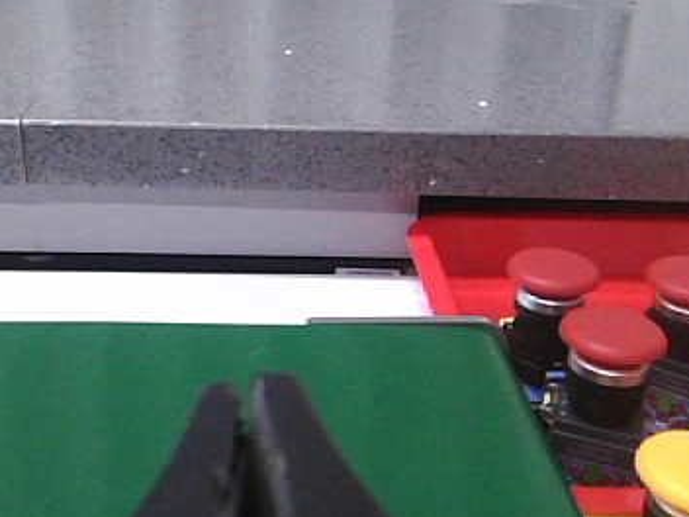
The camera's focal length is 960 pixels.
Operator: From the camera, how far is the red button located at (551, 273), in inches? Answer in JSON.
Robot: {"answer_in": 16.0}
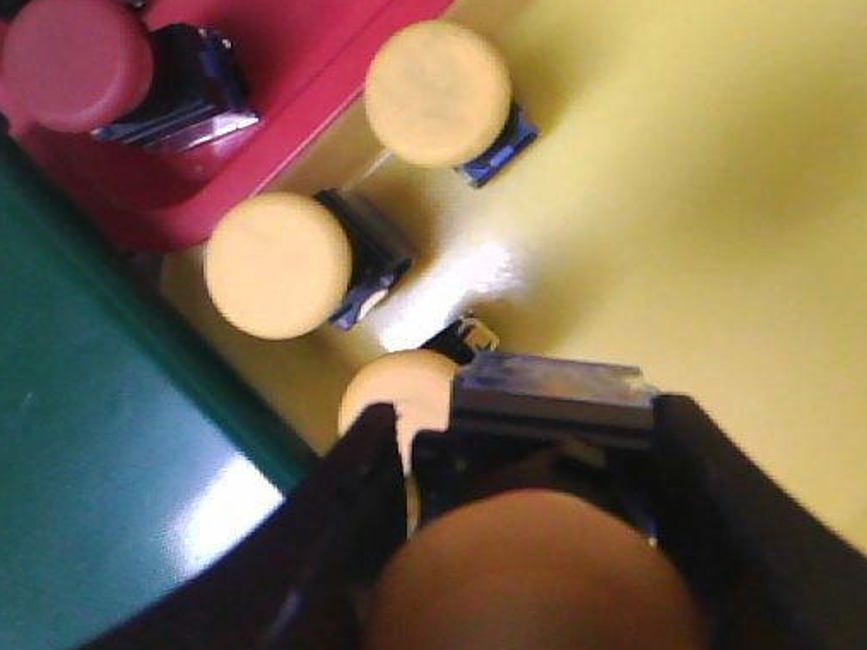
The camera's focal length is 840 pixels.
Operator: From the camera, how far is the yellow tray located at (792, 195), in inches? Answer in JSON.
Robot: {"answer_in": 11.1}
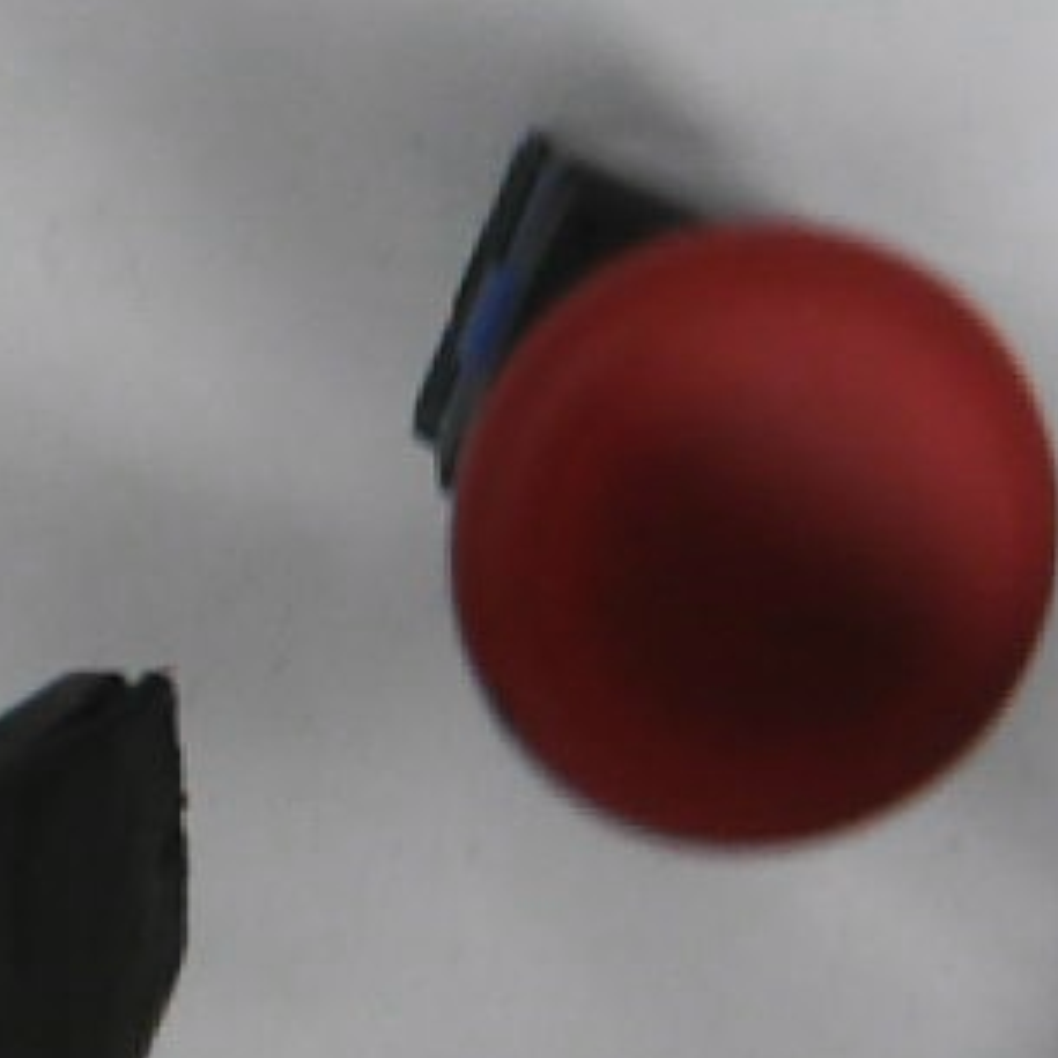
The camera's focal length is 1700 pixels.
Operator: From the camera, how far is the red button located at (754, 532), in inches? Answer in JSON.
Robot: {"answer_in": 4.0}
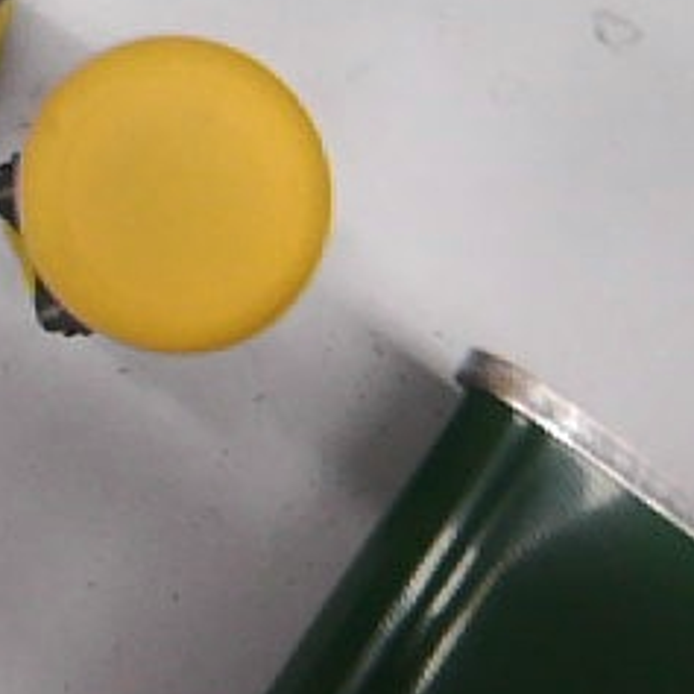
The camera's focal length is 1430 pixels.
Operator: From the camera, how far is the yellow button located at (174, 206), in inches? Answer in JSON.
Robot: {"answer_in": 6.8}
